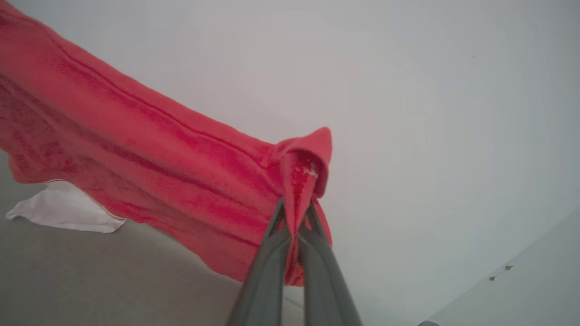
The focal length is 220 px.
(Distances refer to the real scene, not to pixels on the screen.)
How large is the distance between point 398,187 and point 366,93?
0.147m

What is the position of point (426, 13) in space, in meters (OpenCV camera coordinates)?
(0.154, -0.168, 0.246)

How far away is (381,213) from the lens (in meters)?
0.353

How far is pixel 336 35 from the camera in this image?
10.46 inches

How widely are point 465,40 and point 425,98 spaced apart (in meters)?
0.075

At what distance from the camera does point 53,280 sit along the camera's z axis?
26.7 cm

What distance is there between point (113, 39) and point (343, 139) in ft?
1.193

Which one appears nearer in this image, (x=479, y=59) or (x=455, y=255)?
(x=479, y=59)

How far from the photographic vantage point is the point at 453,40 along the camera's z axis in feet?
0.828

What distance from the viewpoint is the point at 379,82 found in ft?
0.911

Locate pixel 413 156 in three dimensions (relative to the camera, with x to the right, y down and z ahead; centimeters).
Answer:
(17.0, -0.7, 30.8)

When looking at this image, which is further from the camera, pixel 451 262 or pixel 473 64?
pixel 451 262

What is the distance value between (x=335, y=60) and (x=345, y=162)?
0.139 metres

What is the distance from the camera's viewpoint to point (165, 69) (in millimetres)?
322

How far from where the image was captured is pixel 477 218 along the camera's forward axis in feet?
1.071

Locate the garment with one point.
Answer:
(135, 150)

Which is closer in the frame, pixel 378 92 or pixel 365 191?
pixel 378 92

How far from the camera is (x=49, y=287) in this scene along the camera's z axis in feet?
0.847
